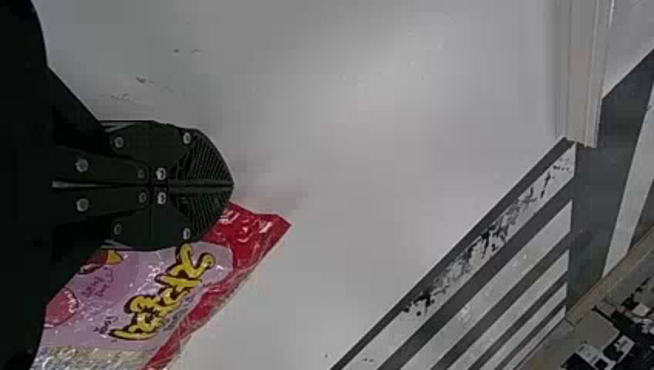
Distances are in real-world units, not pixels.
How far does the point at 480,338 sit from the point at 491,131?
362.1 cm

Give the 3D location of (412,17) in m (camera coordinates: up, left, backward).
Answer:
(0.121, -0.058, -0.242)

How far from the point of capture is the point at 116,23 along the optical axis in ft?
0.523

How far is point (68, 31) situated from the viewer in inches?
5.99

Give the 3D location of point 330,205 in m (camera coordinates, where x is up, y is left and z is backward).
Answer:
(-0.019, 0.001, -0.291)

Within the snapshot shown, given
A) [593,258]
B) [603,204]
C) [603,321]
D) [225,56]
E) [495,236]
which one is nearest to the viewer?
[225,56]

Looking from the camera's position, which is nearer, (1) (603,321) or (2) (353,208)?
(2) (353,208)

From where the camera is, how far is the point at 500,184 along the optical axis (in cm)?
42.5

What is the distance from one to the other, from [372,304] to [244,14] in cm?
34.2

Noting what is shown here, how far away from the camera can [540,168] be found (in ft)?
7.156

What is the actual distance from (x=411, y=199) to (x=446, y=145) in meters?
0.065

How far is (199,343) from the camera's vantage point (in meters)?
0.292

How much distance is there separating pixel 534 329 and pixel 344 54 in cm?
531.0

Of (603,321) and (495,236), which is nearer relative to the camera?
(495,236)

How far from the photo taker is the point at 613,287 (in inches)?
196.01

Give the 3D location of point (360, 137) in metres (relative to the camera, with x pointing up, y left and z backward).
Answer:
(0.037, -0.023, -0.271)

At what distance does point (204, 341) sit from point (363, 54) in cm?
27.2

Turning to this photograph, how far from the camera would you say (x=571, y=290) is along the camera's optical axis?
435.3 cm

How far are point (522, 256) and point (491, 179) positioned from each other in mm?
2833

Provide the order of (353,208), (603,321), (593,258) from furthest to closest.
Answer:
1. (603,321)
2. (593,258)
3. (353,208)

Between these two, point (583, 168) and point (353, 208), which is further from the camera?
point (583, 168)

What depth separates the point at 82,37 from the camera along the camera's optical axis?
0.156m

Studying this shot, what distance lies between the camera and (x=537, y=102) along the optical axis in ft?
1.245
